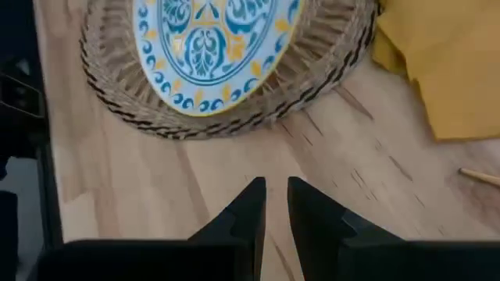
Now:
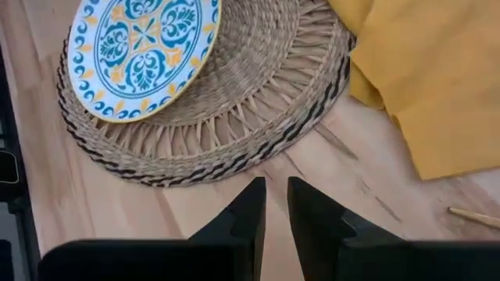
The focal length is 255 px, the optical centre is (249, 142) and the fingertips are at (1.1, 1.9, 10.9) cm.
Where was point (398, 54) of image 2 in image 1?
[425, 23]
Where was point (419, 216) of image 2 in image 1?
[431, 175]
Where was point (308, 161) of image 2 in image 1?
[327, 119]
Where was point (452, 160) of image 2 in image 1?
[468, 123]
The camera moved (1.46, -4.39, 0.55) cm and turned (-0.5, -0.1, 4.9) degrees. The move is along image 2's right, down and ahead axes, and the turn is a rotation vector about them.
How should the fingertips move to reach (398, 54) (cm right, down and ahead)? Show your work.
In image 1: (425, 23)
Lens distortion: small
With the camera's turn undone = (425, 23) rotated by (0.5, 0.1, -4.9) degrees = (415, 5)
Disparity in y = 5 - 54 = -49 px
Pixels from centre = 5 - 142 = -137 px
Depth = (focal length · move down - pixels from centre · move ahead) / disparity = (255 · (-4.39) - (-137) · 0.55) / (-49) = (-1119.45 - (-75.35)) / (-49) = -1044.1 / (-49) = 21.3 cm
Right of the camera ≈ 12.7 cm
Down from the camera ≈ -7.4 cm
From the fingertips = (right, down, depth) - fingertips = (12.7, -7.4, 21.3) - (1.1, 1.9, 10.9) = (11.6, -9.3, 10.4) cm
If I closed now, would that point be between the fingertips? no
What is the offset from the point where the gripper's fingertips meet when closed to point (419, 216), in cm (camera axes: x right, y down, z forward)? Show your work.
In image 1: (431, 175)
Lens distortion: small
With the camera's turn undone = (431, 175) rotated by (0.5, 0.1, -4.9) degrees = (434, 157)
Disparity in y = 157 - 216 = -59 px
Pixels from centre = 157 - 142 = 15 px
Depth = (focal length · move down - pixels from centre · move ahead) / disparity = (255 · (-4.39) - 15 · 0.55) / (-59) = (-1119.45 - 8.25) / (-59) = -1127.7 / (-59) = 19.1 cm
Right of the camera ≈ 12.9 cm
Down from the camera ≈ 5.7 cm
From the fingertips = (right, down, depth) - fingertips = (12.9, 5.7, 19.1) - (1.1, 1.9, 10.9) = (11.8, 3.8, 8.2) cm
If I closed now, would that point be between the fingertips? no
